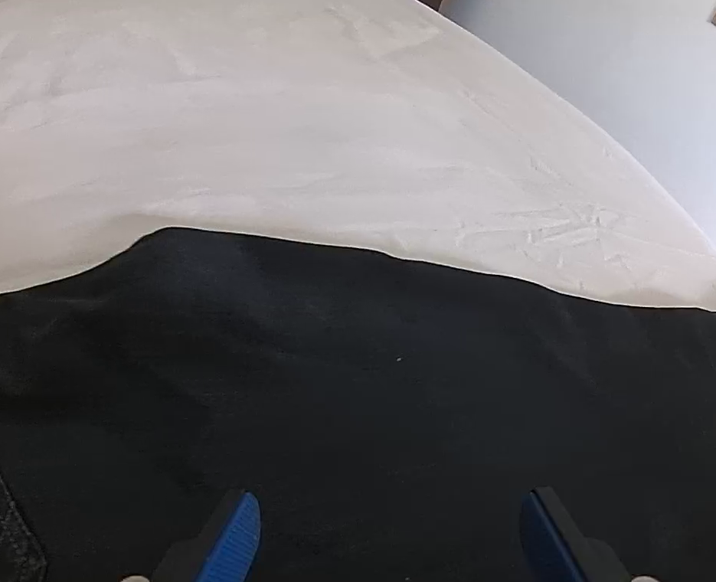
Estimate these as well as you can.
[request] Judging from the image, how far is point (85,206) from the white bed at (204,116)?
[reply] 13.8 cm
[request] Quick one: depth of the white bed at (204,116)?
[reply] 34.2 cm
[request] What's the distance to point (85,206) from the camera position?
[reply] 24.1 cm
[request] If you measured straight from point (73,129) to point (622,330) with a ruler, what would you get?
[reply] 40.5 cm
